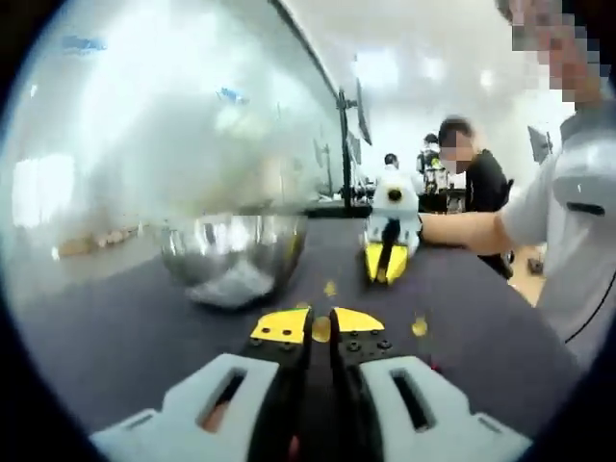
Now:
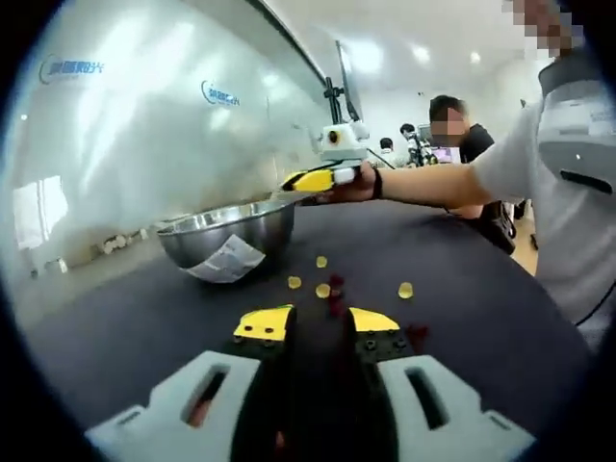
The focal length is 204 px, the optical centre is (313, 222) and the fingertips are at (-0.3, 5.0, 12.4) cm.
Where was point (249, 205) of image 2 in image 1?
[256, 216]
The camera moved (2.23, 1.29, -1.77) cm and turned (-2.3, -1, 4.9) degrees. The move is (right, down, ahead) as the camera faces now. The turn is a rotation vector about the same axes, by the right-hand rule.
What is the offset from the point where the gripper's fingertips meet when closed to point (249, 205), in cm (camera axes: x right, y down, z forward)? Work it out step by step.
In image 1: (256, 216)
Lens distortion: small
Corrected for the turn = (256, 216) rotated by (2.3, 1, -4.9) degrees = (259, 213)
Parallax in x = 259 − 249 = 10 px
Pixels from centre = 259 − 313 = -54 px
Depth = (focal length × move right − pixels from centre × move ahead) / parallax = (204 × 2.23 − (-54) × (-1.77)) / 10 = (454.92 − 95.58) / 10 = 359.34 / 10 = 35.9 cm
Right of the camera ≈ -11.7 cm
Down from the camera ≈ -3.2 cm
Offset = (right, down, depth) − fingertips = (-11.7, -3.2, 35.9) − (-0.3, 5.0, 12.4) = (-11.4, -8.2, 23.5) cm
Would closing now pinch that exact spot? no
